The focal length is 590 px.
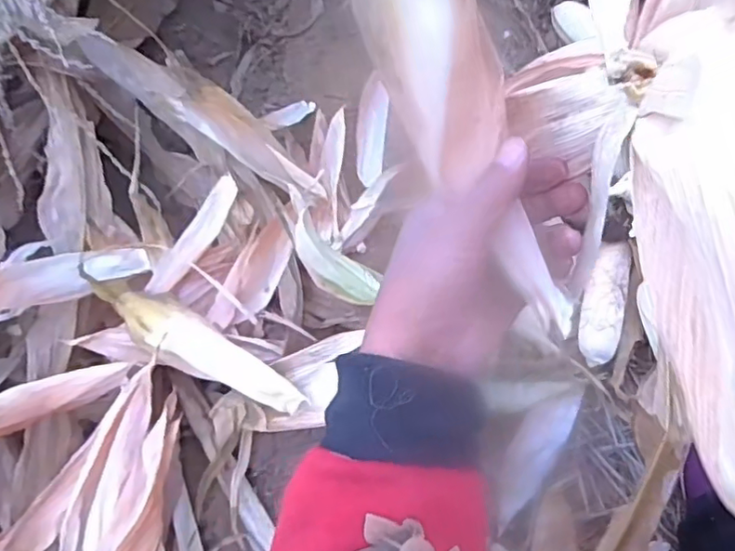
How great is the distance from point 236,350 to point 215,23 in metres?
0.67

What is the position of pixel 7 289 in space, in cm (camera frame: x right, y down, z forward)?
(-34.0, 1.5, 65.5)

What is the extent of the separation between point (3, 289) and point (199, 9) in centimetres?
64.1

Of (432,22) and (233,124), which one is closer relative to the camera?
(432,22)

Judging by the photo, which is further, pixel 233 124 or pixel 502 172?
pixel 233 124

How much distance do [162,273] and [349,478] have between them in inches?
19.79

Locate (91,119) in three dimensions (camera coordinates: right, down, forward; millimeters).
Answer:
(-318, -187, 789)

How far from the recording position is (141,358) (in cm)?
67.9

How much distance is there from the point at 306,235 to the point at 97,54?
0.30 metres

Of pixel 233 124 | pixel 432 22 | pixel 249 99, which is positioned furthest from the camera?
pixel 249 99

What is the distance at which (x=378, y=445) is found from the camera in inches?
10.03

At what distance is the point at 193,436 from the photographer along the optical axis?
2.420 feet

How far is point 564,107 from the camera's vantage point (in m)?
0.28

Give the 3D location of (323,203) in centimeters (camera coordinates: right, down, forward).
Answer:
(-4.6, -8.9, 75.1)

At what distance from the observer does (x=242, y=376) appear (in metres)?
0.66

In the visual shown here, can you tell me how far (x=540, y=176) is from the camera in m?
0.30

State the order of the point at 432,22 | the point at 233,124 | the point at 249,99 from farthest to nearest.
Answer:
the point at 249,99 → the point at 233,124 → the point at 432,22

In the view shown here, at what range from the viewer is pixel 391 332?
0.898 ft

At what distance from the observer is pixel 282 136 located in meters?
0.84

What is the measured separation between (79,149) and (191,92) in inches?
7.20

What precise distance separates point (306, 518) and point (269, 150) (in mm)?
523

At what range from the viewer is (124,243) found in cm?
73.6
